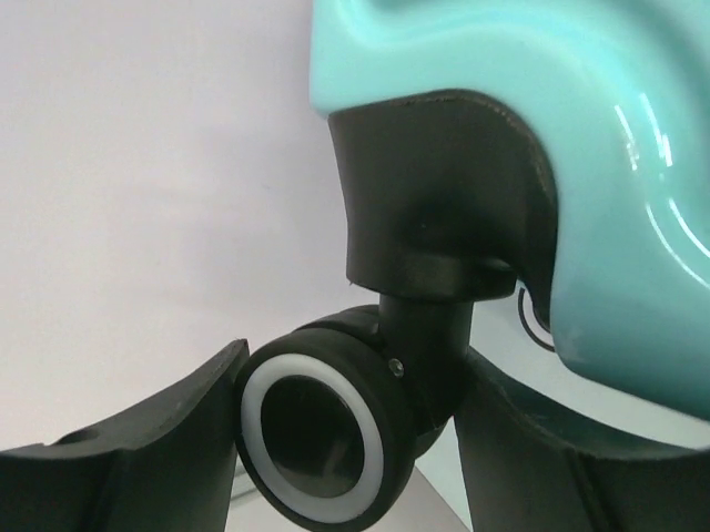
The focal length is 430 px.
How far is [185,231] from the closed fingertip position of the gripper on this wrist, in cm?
14.5

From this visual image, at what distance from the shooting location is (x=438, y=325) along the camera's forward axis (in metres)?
0.097

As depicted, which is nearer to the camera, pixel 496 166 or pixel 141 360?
pixel 496 166

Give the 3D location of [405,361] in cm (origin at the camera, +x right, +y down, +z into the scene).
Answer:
(0.9, 2.2, 10.1)

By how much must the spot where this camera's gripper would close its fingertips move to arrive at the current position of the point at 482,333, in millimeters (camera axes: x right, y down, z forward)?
(84, 26, 155)

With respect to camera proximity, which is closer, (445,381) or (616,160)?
(616,160)

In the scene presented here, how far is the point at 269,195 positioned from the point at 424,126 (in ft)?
0.634

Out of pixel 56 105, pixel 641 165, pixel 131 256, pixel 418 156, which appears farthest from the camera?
pixel 131 256

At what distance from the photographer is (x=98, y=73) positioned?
182 mm

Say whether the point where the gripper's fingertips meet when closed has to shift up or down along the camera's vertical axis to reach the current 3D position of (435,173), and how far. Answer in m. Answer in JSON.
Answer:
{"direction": "up", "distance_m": 0.036}

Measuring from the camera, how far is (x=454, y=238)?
0.272ft

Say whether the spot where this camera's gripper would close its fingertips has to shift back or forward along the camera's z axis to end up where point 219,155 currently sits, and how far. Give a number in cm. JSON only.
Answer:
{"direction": "forward", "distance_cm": 8.0}

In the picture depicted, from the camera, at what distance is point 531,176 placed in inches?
2.57

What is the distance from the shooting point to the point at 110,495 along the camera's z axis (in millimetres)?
38

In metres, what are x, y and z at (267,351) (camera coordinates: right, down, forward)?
(-0.025, 0.019, 0.101)

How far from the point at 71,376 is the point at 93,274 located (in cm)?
6.9

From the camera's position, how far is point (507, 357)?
0.294m

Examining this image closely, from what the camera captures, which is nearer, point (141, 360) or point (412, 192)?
point (412, 192)

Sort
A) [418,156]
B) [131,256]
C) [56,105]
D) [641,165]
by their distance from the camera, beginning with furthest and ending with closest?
[131,256] > [56,105] > [418,156] > [641,165]

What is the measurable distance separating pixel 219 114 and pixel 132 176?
55mm

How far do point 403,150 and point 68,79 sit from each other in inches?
7.03

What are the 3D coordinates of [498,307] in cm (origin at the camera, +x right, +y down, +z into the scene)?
(9.0, 2.4, 29.2)

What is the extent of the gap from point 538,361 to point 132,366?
263mm

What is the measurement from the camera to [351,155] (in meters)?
0.091

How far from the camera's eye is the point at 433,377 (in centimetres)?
9.2

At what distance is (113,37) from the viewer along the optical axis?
0.588 feet

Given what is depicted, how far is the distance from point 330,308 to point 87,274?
162 millimetres
